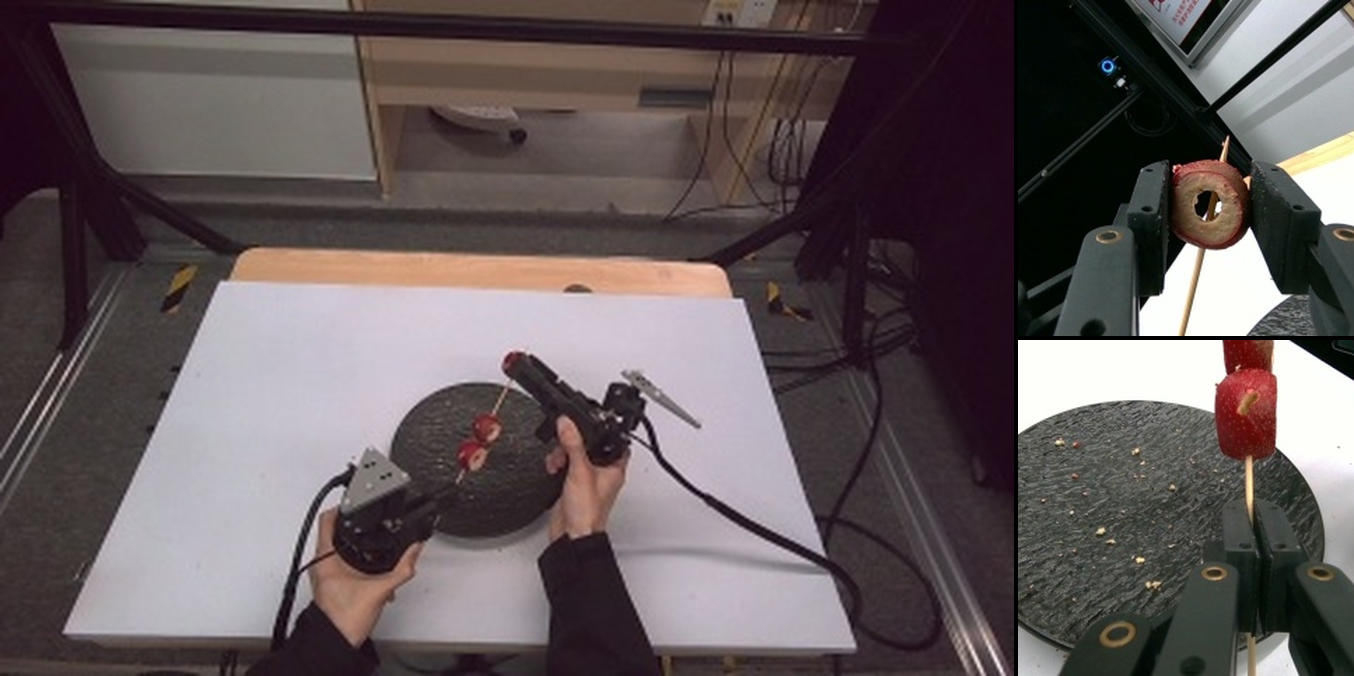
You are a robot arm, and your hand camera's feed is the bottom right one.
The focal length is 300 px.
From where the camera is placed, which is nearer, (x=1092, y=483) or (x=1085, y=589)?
(x=1085, y=589)

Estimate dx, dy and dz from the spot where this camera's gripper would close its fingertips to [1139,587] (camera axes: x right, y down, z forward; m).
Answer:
(-0.045, 0.033, 0.048)

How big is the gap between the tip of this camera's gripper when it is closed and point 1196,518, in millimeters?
90

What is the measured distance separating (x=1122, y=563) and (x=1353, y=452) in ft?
0.863

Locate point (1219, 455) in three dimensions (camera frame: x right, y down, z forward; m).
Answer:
(0.027, -0.042, 0.244)

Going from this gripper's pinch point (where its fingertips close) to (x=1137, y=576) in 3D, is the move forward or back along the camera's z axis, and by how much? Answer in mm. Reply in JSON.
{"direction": "forward", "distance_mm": 53}

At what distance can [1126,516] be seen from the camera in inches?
7.59

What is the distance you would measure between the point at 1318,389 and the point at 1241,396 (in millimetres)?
363

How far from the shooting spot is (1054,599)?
144mm

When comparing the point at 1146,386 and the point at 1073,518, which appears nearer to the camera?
the point at 1073,518

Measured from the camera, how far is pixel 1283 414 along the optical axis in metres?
0.332

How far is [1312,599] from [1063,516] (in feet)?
0.512

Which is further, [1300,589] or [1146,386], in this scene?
[1146,386]

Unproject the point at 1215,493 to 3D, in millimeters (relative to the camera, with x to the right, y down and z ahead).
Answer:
(22, -11, 218)

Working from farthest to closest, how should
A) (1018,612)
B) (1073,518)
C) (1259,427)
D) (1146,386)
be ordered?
(1146,386) → (1073,518) → (1018,612) → (1259,427)

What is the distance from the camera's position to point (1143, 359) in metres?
0.364

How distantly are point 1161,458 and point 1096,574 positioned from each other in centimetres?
10.6

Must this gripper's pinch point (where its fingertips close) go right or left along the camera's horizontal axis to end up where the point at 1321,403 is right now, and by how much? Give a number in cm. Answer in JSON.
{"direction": "right", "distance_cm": 14.9}

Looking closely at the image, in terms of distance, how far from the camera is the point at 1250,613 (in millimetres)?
79

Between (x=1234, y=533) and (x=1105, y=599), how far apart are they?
0.298ft

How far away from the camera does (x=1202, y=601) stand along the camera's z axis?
62 millimetres

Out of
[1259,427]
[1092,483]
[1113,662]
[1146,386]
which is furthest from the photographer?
[1146,386]

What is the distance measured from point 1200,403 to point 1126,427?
4.20 inches

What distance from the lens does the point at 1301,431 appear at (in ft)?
1.032

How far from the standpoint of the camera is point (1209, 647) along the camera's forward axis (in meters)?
0.051

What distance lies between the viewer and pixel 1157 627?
0.220ft

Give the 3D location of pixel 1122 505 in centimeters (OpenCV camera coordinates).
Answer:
(-4.0, -0.1, 19.9)
